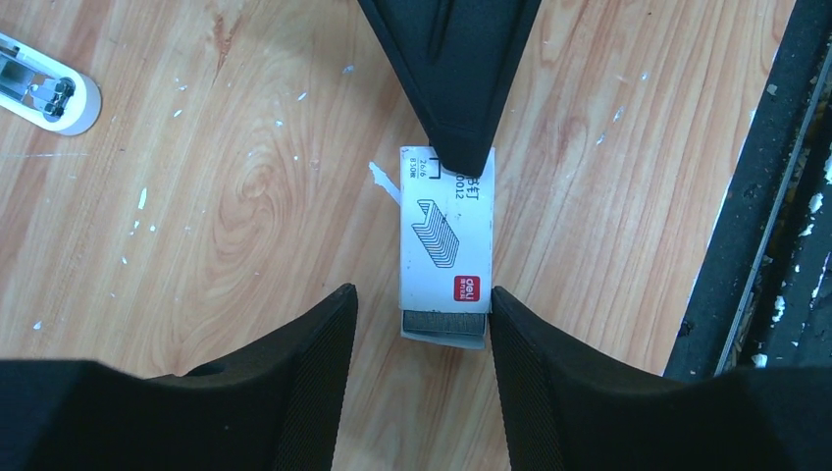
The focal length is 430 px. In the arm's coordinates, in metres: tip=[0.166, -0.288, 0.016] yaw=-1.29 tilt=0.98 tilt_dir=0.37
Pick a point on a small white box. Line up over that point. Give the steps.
Small white box: at (445, 198)
Going straight down, the gripper lands at: (421, 292)
Offset right in the picture ≈ 0.010 m
Offset up in the picture ≈ 0.030 m
Picture right, in the arm's axes = (cos(yaw), sin(yaw)) = (cos(-1.29), sin(-1.29)) = (0.277, -0.961)
Picture up, in the arm's axes = (-sin(yaw), cos(yaw)) = (0.961, 0.277)
Move = offset right * picture right + offset up * picture up = 0.010 * (0.277, -0.961) + 0.030 * (0.961, 0.277) = (0.032, -0.001) m
New position = tip + move = (0.166, -0.288) + (0.032, -0.001) = (0.198, -0.289) m
Length of the move = sqrt(0.032^2 + (-0.001)^2) = 0.032 m
Lined up before the move (within 0.02 m)? 0.032 >= 0.02, so no
